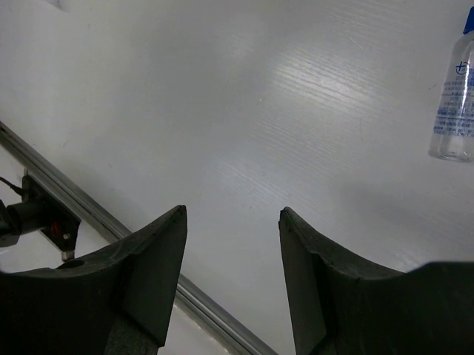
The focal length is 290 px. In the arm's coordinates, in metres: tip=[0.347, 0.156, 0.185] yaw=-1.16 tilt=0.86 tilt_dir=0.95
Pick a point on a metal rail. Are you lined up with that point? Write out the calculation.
Metal rail: pixel (196, 302)
Where the gripper would land if it went straight down: (323, 171)
Offset right in the picture ~ -0.177 m
Offset up in the picture ~ -0.210 m
Picture right, in the arm's axes = (cos(yaw), sin(yaw)) = (cos(-1.16), sin(-1.16)) = (0.399, -0.917)
Picture up, in the arm's axes = (-sin(yaw), cos(yaw)) = (0.917, 0.399)
Move = offset right * picture right + offset up * picture up = -0.177 * (0.399, -0.917) + (-0.210) * (0.917, 0.399) = (-0.263, 0.079) m
Goal = tip + move = (0.347, 0.156) + (-0.263, 0.079) = (0.084, 0.235) m
Length of the move = sqrt((-0.263)**2 + 0.079**2) = 0.275 m
Lined up (within 0.02 m)? 0.275 >= 0.02, so no
